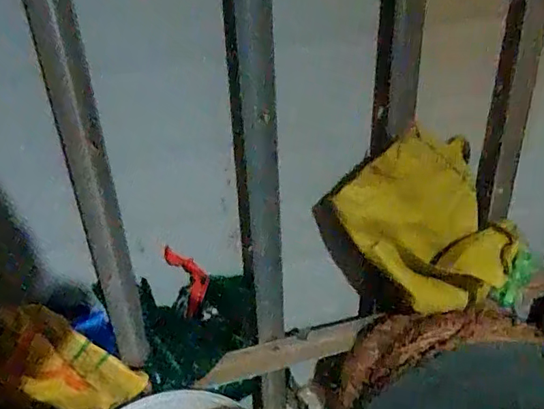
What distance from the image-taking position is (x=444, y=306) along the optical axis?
71.5 centimetres

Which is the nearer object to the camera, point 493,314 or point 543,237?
point 493,314

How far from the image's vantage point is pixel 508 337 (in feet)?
2.377

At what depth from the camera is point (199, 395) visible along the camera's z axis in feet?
2.216

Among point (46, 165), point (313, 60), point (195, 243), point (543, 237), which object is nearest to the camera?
point (46, 165)

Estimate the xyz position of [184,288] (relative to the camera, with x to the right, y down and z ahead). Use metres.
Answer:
(-0.118, 0.114, 0.681)

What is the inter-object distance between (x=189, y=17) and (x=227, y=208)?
23.9cm

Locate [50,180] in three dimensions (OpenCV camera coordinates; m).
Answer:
(-0.241, -0.026, 0.549)

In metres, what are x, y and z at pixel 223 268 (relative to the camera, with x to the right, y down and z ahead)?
(-0.065, 0.087, 0.685)

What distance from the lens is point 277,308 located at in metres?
0.732

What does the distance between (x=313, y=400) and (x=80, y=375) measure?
0.397 m

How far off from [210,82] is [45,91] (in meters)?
0.165

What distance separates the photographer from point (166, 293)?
676 mm

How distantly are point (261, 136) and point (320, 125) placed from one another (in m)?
0.153

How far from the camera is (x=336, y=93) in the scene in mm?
611

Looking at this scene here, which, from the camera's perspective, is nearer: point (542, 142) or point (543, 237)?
point (542, 142)

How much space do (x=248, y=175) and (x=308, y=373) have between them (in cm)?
37.6

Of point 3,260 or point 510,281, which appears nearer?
point 3,260

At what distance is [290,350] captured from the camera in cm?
75.9

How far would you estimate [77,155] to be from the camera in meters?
0.529

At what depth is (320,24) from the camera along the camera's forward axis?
523 millimetres

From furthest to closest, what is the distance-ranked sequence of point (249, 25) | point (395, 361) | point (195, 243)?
point (395, 361), point (195, 243), point (249, 25)

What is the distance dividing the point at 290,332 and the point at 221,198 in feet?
0.943
